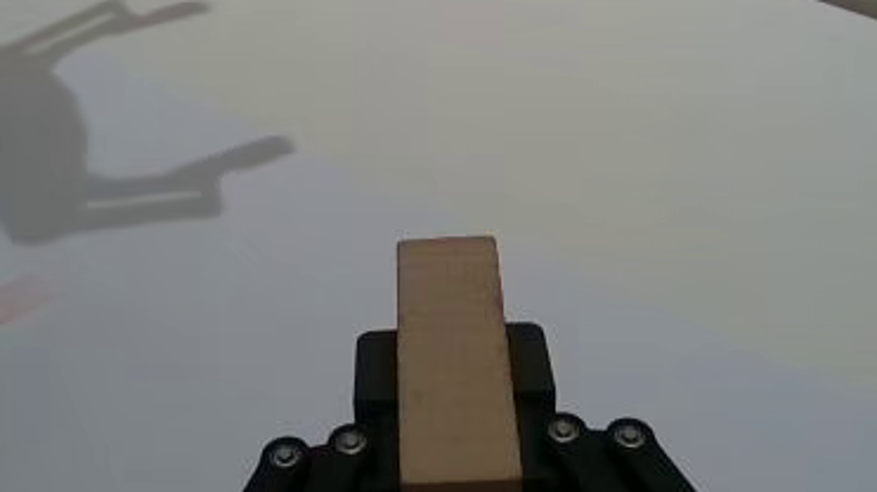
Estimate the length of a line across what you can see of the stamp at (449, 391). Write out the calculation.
Physical span ≈ 1.8 cm
Endpoints: (398, 394), (512, 389)
Span in the image = √((512 − 398)² + (394 − 389)²) = 114 px
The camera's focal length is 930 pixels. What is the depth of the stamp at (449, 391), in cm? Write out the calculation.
Depth = focal length × physical span ÷ span in the image = 930 × 1.8 ÷ 114 = 14.7 cm
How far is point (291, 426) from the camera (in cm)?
22.6
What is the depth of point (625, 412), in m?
0.231
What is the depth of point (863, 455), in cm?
22.4
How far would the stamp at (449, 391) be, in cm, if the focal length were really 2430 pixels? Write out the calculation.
Depth = focal length × physical span ÷ span in the image = 2430 × 1.8 ÷ 114 = 38.4 cm
